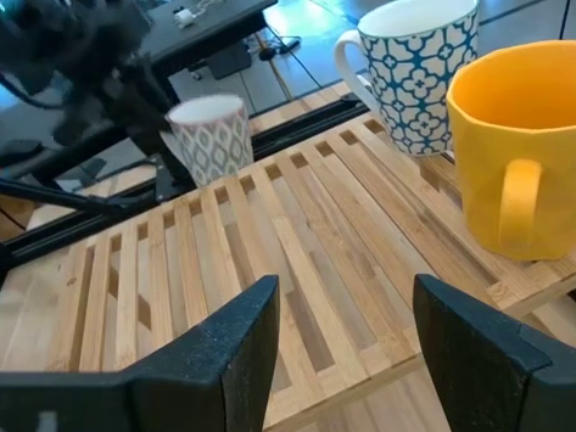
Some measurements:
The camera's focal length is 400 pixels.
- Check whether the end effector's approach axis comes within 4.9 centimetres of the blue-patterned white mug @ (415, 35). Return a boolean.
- False
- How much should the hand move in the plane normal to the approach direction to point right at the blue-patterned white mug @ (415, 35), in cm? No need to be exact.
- It's 6 centimetres right and 8 centimetres up.
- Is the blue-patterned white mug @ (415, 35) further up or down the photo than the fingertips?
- In the photo, the blue-patterned white mug @ (415, 35) appears further up.
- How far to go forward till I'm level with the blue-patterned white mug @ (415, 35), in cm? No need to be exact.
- 18 centimetres ahead.
